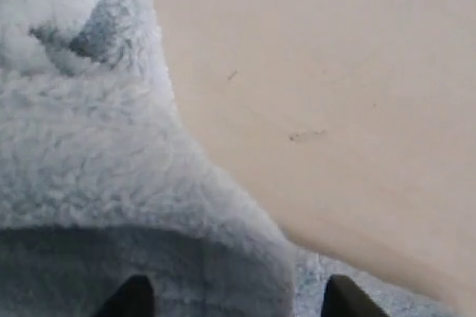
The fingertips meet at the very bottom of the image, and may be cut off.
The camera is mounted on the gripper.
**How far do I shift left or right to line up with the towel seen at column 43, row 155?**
It's 1.4 inches to the left.

